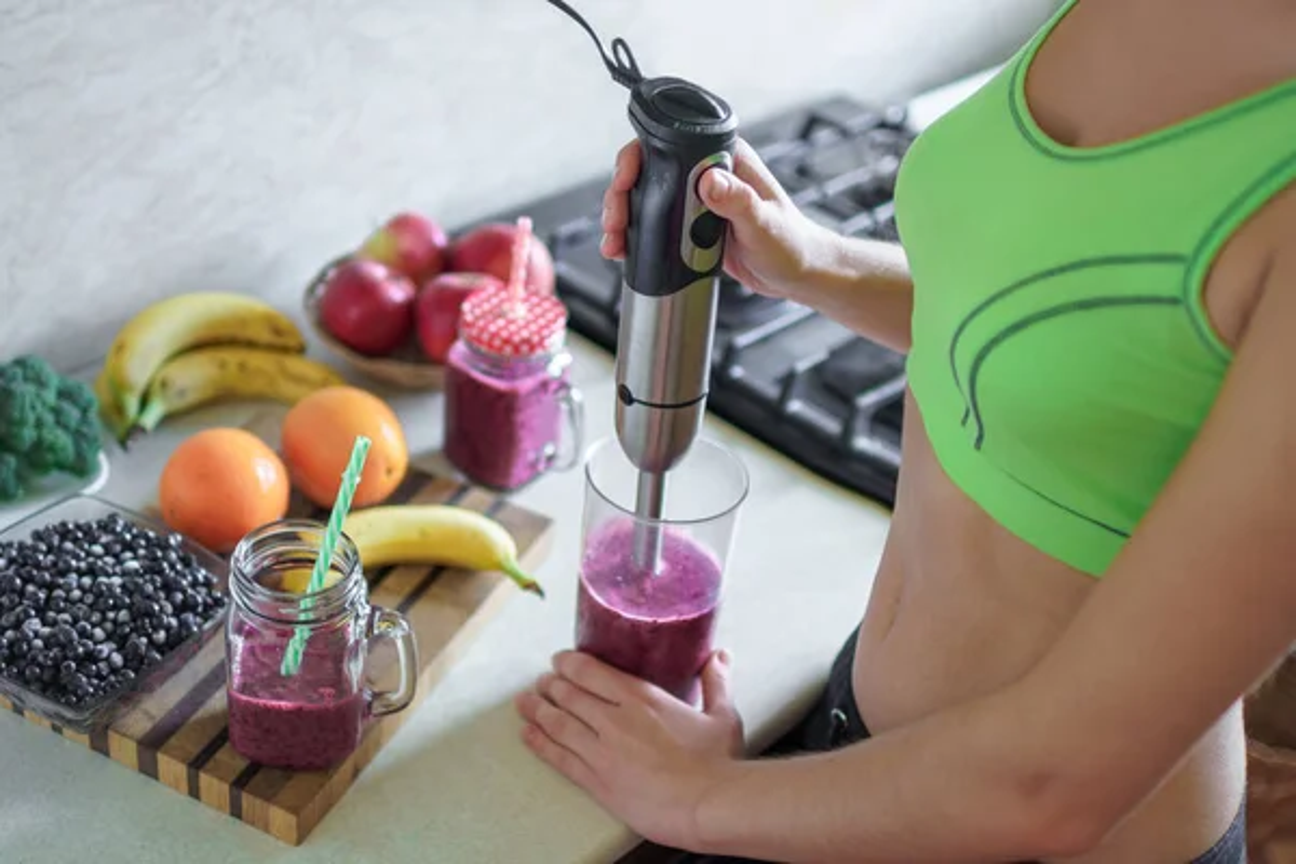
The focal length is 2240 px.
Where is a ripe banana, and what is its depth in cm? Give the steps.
Pixel: (230, 381)
Endpoints: (145, 394), (335, 372)
Span in pixels = √((335 - 145)² + (394 - 372)²) = 191 px
Real span ≈ 13.5 cm
Depth = focal length × real span / span in pixels = 2240 × 13.5 / 191 = 158.3 cm
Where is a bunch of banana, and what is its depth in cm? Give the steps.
Pixel: (201, 359)
Endpoints: (96, 381), (305, 342)
Span in pixels = √((305 - 96)² + (381 - 342)²) = 213 px
Real span ≈ 14.9 cm
Depth = focal length × real span / span in pixels = 2240 × 14.9 / 213 = 156.7 cm
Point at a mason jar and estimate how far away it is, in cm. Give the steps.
Pixel: (327, 659)
Endpoints: (294, 521), (316, 770)
Span in pixels = √((316 - 294)² + (770 - 521)²) = 250 px
Real span ≈ 14.0 cm
Depth = focal length × real span / span in pixels = 2240 × 14.0 / 250 = 125.4 cm
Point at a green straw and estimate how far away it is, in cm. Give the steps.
Pixel: (327, 554)
Endpoints: (286, 677), (363, 437)
Span in pixels = √((363 - 286)² + (677 - 437)²) = 252 px
Real span ≈ 14.0 cm
Depth = focal length × real span / span in pixels = 2240 × 14.0 / 252 = 124.4 cm
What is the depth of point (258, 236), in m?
1.656
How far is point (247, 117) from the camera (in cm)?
158.6
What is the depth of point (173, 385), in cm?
154.2
